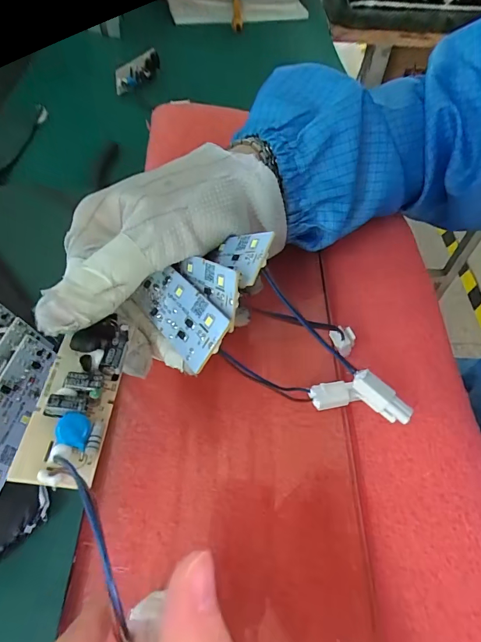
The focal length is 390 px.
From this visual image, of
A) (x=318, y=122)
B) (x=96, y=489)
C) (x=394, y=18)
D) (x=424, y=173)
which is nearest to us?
(x=96, y=489)

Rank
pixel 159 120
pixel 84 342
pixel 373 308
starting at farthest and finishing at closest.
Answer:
pixel 159 120
pixel 373 308
pixel 84 342

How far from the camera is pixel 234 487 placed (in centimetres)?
17.1

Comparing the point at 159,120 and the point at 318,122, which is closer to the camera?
the point at 318,122

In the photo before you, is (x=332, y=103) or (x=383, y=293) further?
(x=383, y=293)

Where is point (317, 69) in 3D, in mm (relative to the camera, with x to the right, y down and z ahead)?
(45, -148, 227)

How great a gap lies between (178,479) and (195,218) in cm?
11.6

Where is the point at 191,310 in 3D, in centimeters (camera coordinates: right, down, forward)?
(-2.0, -0.4, 15.6)

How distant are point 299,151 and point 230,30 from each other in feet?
1.465

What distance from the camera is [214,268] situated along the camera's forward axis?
15.6cm

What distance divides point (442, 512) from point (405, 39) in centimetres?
59.6

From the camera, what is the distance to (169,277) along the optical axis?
171 millimetres

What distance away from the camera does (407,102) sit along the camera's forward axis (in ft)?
0.824

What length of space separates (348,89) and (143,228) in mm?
144

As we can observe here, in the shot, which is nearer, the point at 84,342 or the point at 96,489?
the point at 84,342

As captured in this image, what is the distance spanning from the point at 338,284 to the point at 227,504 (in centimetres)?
14.2

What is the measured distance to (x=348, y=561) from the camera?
0.157 meters

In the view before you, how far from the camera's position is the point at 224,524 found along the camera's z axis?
0.164 meters

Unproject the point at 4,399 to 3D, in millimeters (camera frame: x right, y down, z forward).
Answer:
(-98, 33, 160)

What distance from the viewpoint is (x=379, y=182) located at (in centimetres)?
23.4

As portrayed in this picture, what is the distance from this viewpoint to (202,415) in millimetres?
190

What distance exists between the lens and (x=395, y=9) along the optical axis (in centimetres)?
58.2
